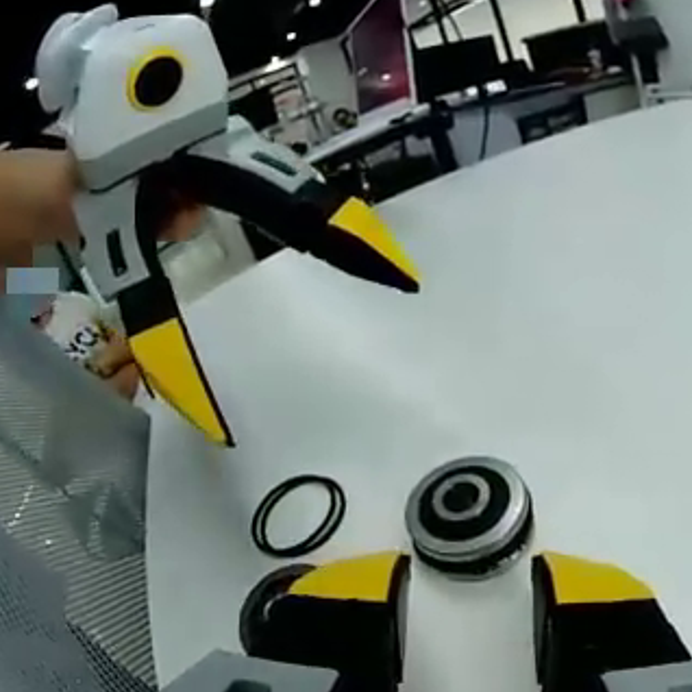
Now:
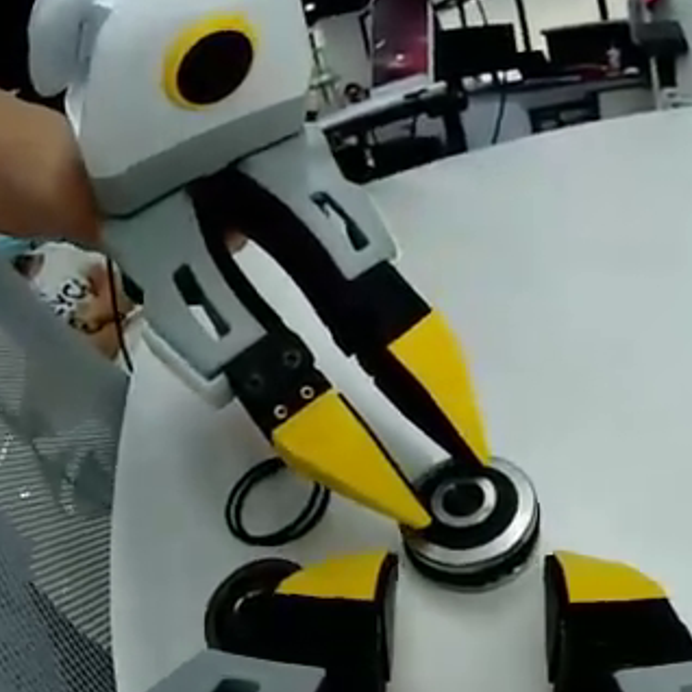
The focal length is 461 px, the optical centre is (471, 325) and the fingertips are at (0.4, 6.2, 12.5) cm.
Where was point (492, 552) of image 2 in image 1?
[489, 540]
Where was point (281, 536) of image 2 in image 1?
[303, 546]
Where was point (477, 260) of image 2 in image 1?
[470, 274]
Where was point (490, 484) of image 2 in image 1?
[483, 481]
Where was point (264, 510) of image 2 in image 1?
[287, 524]
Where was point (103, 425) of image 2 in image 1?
[127, 462]
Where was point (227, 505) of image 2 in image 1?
[253, 523]
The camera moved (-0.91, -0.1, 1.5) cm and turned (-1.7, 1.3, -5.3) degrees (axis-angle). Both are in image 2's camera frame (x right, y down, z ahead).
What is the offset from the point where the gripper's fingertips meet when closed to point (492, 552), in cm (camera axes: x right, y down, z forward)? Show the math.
In image 1: (489, 540)
Lens distortion: significant, but it mostly cancels in the depth
With the camera's turn undone = (489, 540) rotated by (1.7, -1.3, 5.3) degrees = (459, 524)
Disparity in x = 459 - 492 = -33 px
Pixels from centre = 459 - 471 = -12 px
Depth = (focal length * move right - pixels from centre * move ahead) / disparity = (461 * (-0.91) - (-12) * 1.5) / (-33) = (-419.51 - (-18)) / (-33) = -401.51 / (-33) = 12.2 cm
Right of the camera: about 0.6 cm
Down from the camera: about 6.5 cm
Offset = (right, down, depth) - fingertips = (0.6, 6.5, 12.2) - (0.4, 6.2, 12.5) = (0.2, 0.3, -0.3) cm
Would closing now pinch that exact spot? yes
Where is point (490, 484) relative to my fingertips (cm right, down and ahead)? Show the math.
In image 1: (483, 481)
Lens distortion: small
With the camera's turn undone = (483, 481) rotated by (1.7, -1.3, 5.3) degrees = (459, 466)
Disparity in x = 459 - 490 = -31 px
Pixels from centre = 459 - 471 = -12 px
Depth = (focal length * move right - pixels from centre * move ahead) / disparity = (461 * (-0.91) - (-12) * 1.5) / (-31) = (-419.51 - (-18)) / (-31) = -401.51 / (-31) = 13.0 cm
Right of the camera: about 0.6 cm
Down from the camera: about 4.7 cm
Offset = (right, down, depth) - fingertips = (0.6, 4.7, 13.0) - (0.4, 6.2, 12.5) = (0.2, -1.5, 0.5) cm
Would closing now pinch that exact spot? maybe
